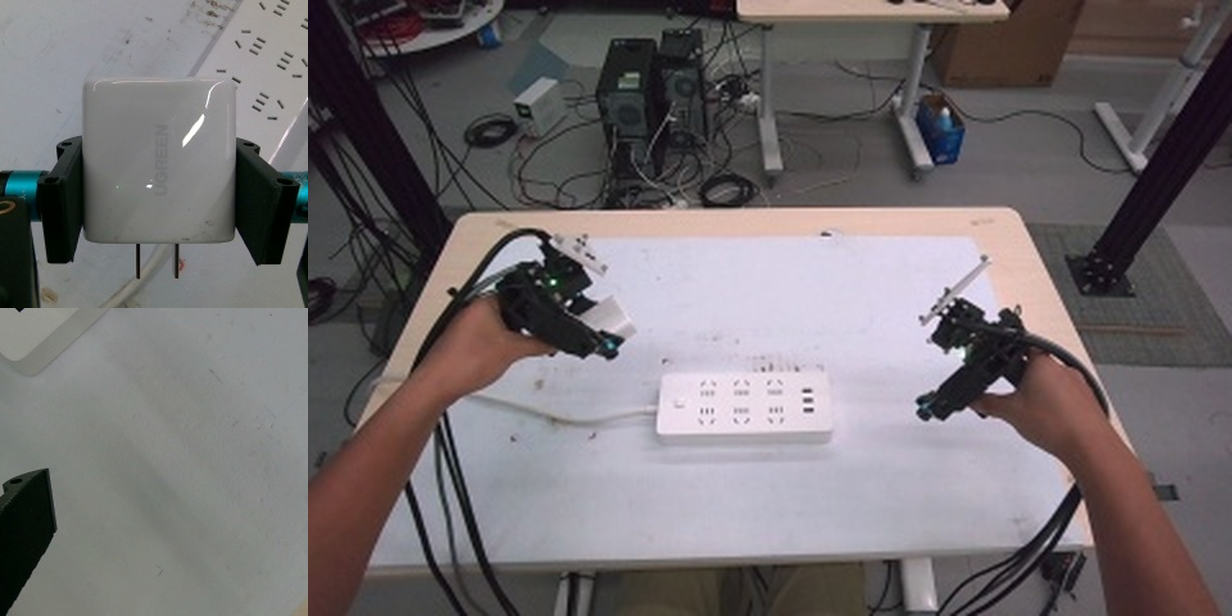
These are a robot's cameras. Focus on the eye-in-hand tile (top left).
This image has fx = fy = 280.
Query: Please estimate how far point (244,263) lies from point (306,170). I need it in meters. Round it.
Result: 0.10 meters
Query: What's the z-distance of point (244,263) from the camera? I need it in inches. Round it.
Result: 9 inches
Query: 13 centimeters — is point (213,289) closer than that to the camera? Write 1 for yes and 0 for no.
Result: 0
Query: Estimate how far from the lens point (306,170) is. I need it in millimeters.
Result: 249 millimeters
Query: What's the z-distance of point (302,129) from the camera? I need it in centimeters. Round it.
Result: 26 centimeters
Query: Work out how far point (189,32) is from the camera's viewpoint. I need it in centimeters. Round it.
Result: 27 centimeters
